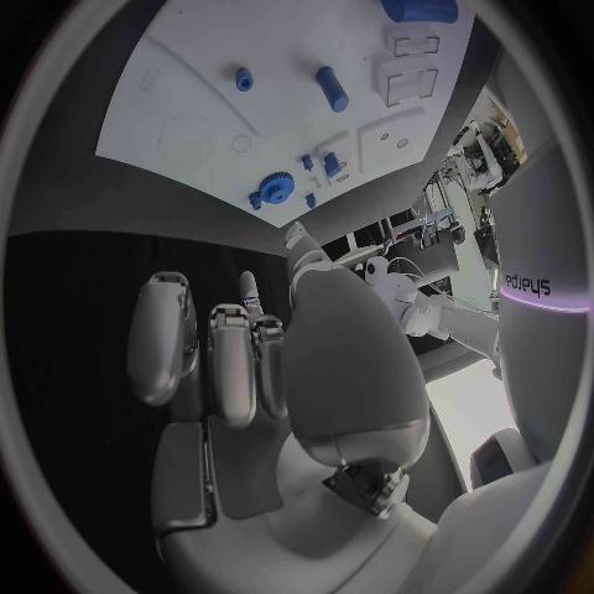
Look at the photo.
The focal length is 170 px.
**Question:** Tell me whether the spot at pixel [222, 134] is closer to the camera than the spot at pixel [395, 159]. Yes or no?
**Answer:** Yes.

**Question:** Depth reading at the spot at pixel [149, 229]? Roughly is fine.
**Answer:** About 21 centimeters.

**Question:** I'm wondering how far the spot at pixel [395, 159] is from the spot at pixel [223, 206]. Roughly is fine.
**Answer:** About 33 centimeters.

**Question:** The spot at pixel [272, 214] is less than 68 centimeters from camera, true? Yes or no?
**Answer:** Yes.

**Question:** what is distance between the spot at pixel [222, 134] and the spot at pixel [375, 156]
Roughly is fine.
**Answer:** About 25 centimeters.

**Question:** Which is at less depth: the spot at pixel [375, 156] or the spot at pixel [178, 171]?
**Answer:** The spot at pixel [178, 171].

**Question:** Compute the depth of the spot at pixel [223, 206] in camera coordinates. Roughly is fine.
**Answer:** About 27 centimeters.

